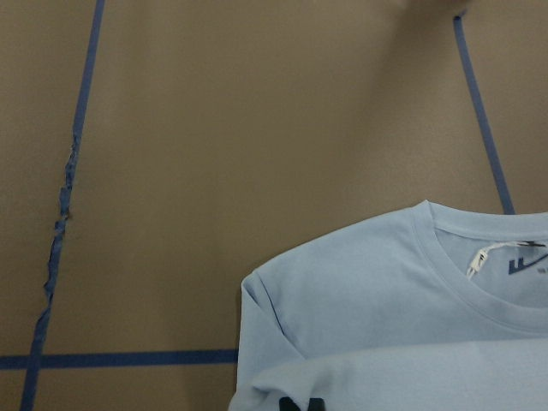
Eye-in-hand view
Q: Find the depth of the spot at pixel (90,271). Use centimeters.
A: Depth: 33.2 cm.
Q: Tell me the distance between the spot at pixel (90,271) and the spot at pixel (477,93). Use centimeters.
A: 40.6 cm or so.
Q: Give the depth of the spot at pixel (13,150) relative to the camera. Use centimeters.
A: Depth: 37.4 cm.
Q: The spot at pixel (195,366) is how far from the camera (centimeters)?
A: Roughly 30.6 cm from the viewpoint.
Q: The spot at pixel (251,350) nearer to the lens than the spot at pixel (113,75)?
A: Yes.
